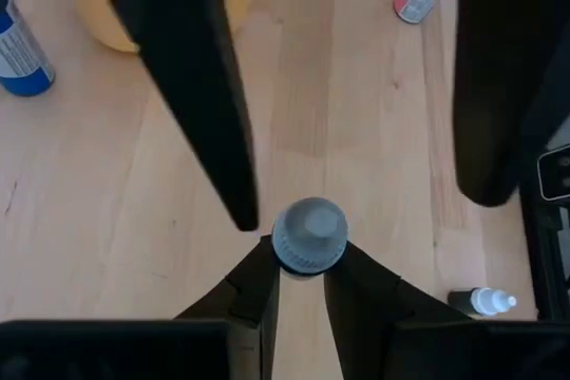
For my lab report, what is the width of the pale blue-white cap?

1.8 centimetres

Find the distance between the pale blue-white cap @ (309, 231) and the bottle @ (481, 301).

21.2 centimetres

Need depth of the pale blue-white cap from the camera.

7.5 centimetres

